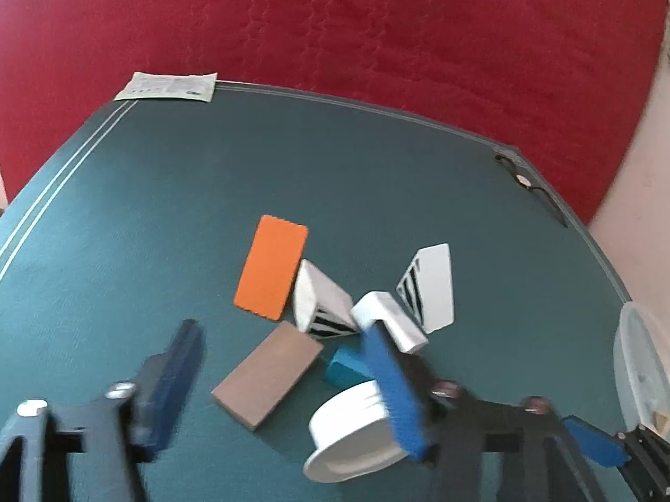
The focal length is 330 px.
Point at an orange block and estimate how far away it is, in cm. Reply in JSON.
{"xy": [270, 267], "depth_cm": 19.5}
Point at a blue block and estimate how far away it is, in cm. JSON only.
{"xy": [344, 368], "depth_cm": 15.6}
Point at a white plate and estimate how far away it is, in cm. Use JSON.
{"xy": [350, 433], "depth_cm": 10.1}
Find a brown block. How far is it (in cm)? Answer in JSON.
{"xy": [266, 375], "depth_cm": 15.3}
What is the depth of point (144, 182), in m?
0.271
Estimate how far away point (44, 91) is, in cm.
48.3
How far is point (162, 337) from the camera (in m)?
0.172
